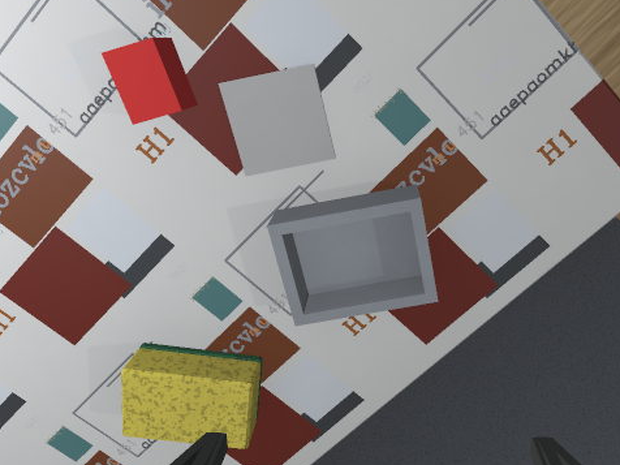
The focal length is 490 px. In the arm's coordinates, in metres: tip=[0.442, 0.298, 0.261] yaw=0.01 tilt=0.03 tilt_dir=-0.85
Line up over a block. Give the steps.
Block: pixel (150, 78)
Going straight down, the gripper lands at: (376, 189)
Error right in the image ≈ -0.129 m
Error up in the image ≈ 0.072 m
Image right, in the arm's axes = (cos(yaw), sin(yaw)) = (cos(0.01), sin(0.01)) = (1.000, 0.010)
Image up, in the arm's axes = (-sin(yaw), cos(yaw)) = (-0.010, 1.000)
Move = error right × image right + error up × image up = -0.129 × (1.000, 0.010) + 0.072 × (-0.010, 1.000) = (-0.130, 0.071) m
Goal = tip + move = (0.442, 0.298) + (-0.130, 0.071) = (0.312, 0.369) m
Distance to move = √((-0.130)² + 0.071²) = 0.148 m
Already lined up (within 0.02 m)? 0.148 ≥ 0.02, so no
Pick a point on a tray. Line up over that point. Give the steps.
Tray: pixel (353, 255)
Going straight down, the gripper lands at: (376, 189)
Error right in the image ≈ -0.016 m
Error up in the image ≈ -0.047 m
Image right, in the arm's axes = (cos(yaw), sin(yaw)) = (cos(0.01), sin(0.01)) = (1.000, 0.010)
Image up, in the arm's axes = (-sin(yaw), cos(yaw)) = (-0.010, 1.000)
Move = error right × image right + error up × image up = -0.016 × (1.000, 0.010) + (-0.047) × (-0.010, 1.000) = (-0.016, -0.047) m
Goal = tip + move = (0.442, 0.298) + (-0.016, -0.047) = (0.426, 0.251) m
Distance to move = √((-0.016)² + (-0.047)²) = 0.050 m
Already lined up (within 0.02 m)? 0.050 ≥ 0.02, so no
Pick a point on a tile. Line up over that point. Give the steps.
Tile: pixel (278, 120)
Going straight down, the gripper lands at: (376, 189)
Error right in the image ≈ -0.064 m
Error up in the image ≈ 0.046 m
Image right, in the arm's axes = (cos(yaw), sin(yaw)) = (cos(0.01), sin(0.01)) = (1.000, 0.010)
Image up, in the arm's axes = (-sin(yaw), cos(yaw)) = (-0.010, 1.000)
Move = error right × image right + error up × image up = -0.064 × (1.000, 0.010) + 0.046 × (-0.010, 1.000) = (-0.064, 0.045) m
Goal = tip + move = (0.442, 0.298) + (-0.064, 0.045) = (0.378, 0.343) m
Distance to move = √((-0.064)² + 0.045²) = 0.078 m
Already lined up (within 0.02 m)? 0.078 ≥ 0.02, so no
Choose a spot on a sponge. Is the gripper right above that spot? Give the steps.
Sponge: pixel (190, 394)
Going straight down, the gripper lands at: (376, 189)
Error right in the image ≈ -0.127 m
Error up in the image ≈ -0.138 m
Image right, in the arm's axes = (cos(yaw), sin(yaw)) = (cos(0.01), sin(0.01)) = (1.000, 0.010)
Image up, in the arm's axes = (-sin(yaw), cos(yaw)) = (-0.010, 1.000)
Move = error right × image right + error up × image up = -0.127 × (1.000, 0.010) + (-0.138) × (-0.010, 1.000) = (-0.126, -0.139) m
Goal = tip + move = (0.442, 0.298) + (-0.126, -0.139) = (0.316, 0.159) m
Distance to move = √((-0.126)² + (-0.139)²) = 0.188 m
Lined up (within 0.02 m)? 0.188 ≥ 0.02, so no
